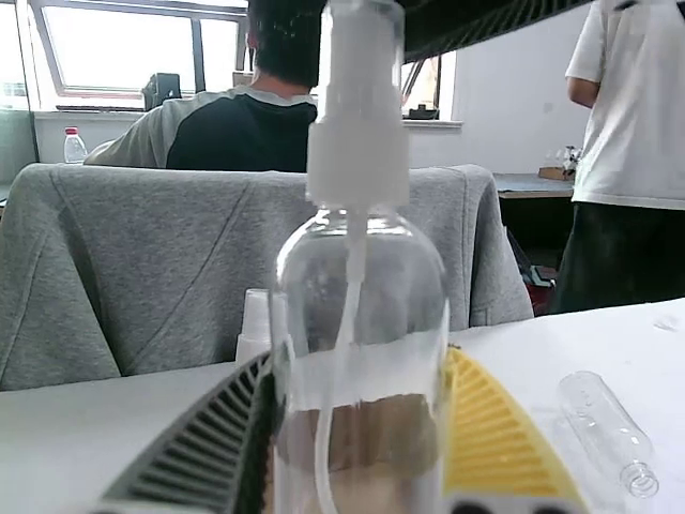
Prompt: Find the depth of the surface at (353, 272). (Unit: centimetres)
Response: 9.9 centimetres.

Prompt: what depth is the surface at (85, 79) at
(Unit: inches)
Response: 98.8 inches.

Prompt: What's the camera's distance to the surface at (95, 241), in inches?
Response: 16.8 inches.

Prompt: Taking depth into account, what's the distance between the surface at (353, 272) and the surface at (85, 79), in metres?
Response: 2.908 metres.

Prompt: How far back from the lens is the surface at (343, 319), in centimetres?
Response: 10.0 centimetres.

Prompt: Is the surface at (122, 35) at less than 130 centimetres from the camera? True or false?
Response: False.

